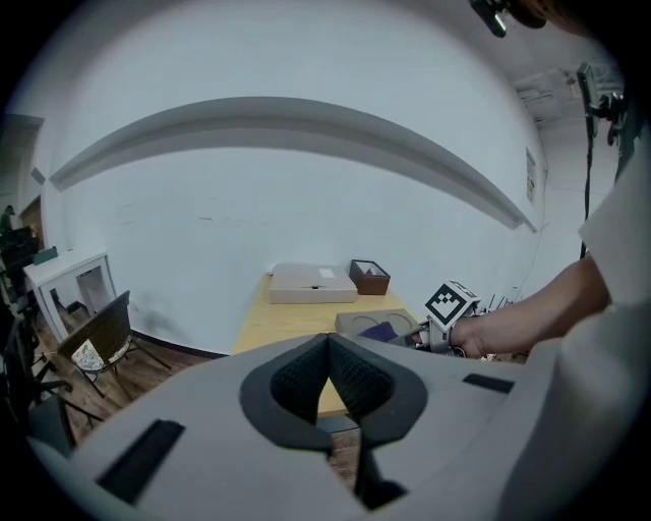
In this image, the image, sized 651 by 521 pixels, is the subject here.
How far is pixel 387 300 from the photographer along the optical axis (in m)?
0.627

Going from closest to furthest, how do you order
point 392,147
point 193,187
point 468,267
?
point 193,187 → point 392,147 → point 468,267

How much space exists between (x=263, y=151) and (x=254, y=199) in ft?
0.743

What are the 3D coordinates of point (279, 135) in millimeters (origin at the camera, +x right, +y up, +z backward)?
(-209, 559, -562)

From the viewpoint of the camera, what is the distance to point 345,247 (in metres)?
0.776

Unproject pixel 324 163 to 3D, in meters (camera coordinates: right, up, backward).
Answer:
(-0.005, 0.446, -0.636)

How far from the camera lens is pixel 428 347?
0.744ft

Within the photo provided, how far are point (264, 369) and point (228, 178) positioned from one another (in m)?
0.792

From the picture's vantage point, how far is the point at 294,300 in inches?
20.91

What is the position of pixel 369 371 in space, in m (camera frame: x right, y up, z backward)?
(0.022, -0.057, -0.067)

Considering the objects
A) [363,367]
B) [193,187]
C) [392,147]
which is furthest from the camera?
[392,147]

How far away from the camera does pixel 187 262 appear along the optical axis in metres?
0.656

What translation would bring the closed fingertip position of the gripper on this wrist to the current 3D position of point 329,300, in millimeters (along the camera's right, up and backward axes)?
(3, -95, -452)

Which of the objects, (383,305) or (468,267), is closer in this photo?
(383,305)

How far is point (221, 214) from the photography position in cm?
62.6

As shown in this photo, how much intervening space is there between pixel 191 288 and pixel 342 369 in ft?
3.241

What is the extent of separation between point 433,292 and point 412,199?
0.696 m

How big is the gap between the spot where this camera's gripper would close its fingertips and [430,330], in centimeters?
20.1

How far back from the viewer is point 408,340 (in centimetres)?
25.1

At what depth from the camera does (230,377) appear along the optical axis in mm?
53

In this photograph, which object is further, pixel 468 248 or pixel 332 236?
pixel 468 248

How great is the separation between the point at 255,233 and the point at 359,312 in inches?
22.37

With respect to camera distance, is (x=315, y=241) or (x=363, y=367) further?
(x=315, y=241)

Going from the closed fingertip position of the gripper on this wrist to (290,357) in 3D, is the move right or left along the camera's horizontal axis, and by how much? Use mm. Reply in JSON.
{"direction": "left", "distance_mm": 27}

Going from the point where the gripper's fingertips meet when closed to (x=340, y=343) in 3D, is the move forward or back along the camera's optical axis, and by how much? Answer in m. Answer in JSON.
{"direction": "back", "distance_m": 0.018}

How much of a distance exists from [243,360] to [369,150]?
34.02 inches

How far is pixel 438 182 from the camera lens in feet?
2.443
